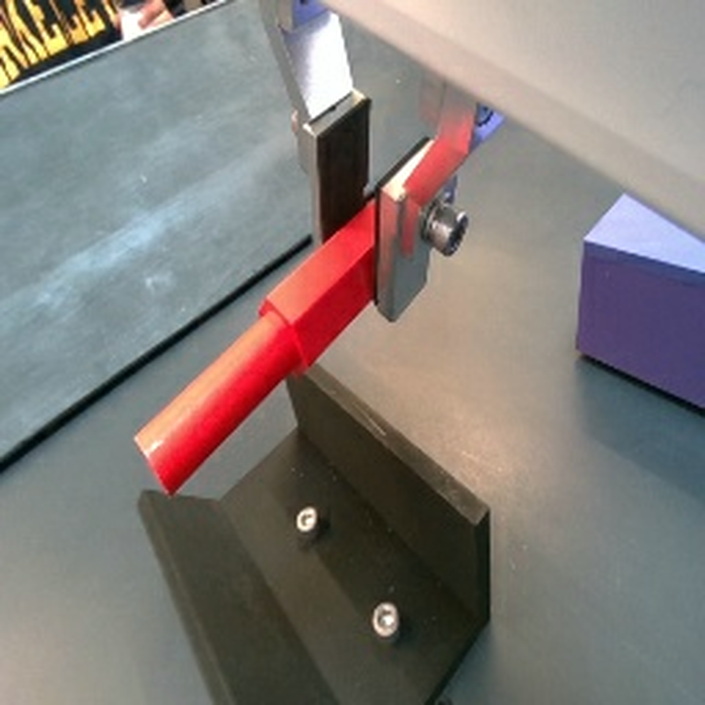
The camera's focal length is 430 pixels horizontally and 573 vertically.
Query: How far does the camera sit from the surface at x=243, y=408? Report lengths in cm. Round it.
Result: Roughly 13 cm.
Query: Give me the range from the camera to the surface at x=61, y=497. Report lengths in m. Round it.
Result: About 0.26 m from the camera.
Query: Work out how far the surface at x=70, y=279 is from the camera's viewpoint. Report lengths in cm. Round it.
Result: 32 cm.
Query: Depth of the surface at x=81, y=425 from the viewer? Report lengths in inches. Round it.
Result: Approximately 12 in.
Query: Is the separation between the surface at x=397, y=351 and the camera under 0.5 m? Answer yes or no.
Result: yes
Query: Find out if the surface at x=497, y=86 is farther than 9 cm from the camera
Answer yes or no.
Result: no
